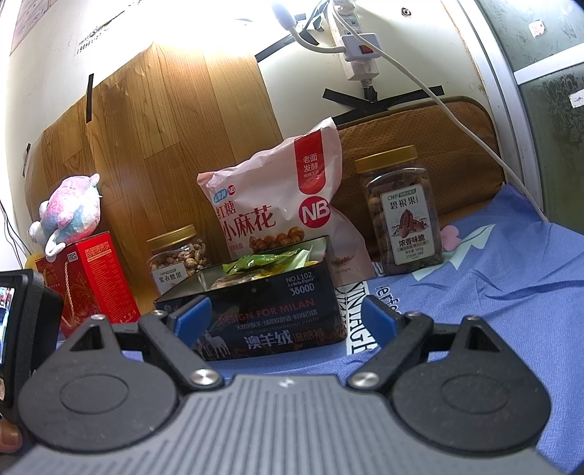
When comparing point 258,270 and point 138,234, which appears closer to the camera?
point 258,270

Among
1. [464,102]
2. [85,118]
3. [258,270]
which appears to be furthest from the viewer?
[85,118]

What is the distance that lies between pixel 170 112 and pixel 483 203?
596mm

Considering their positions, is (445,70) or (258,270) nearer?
(258,270)

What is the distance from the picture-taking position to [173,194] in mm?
479

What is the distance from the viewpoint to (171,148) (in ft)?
1.501

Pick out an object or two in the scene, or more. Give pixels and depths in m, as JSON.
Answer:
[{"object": "blue cloth", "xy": [492, 292], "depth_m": 0.202}, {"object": "brown cushion", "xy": [419, 128], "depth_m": 0.383}, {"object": "red gift box", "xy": [91, 281], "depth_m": 0.403}, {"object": "power strip", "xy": [360, 48], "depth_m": 0.328}, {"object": "wood-grain panel", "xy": [164, 145], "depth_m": 0.458}, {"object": "plush toy", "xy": [69, 216], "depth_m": 0.384}]

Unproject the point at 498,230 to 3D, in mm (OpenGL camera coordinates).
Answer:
(290, 6, -286)

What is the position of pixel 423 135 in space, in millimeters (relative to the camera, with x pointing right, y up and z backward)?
(226, 163, -384)

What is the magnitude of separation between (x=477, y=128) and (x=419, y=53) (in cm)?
17.2

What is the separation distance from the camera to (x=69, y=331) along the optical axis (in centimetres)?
43.5

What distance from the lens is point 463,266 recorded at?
10.71 inches

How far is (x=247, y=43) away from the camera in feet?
1.329

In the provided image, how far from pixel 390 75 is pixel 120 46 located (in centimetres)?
58.0

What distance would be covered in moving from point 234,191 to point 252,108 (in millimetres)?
156

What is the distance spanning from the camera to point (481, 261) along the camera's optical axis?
24.5 centimetres

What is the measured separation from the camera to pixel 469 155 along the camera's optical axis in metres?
0.383

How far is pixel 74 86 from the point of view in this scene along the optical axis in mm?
459
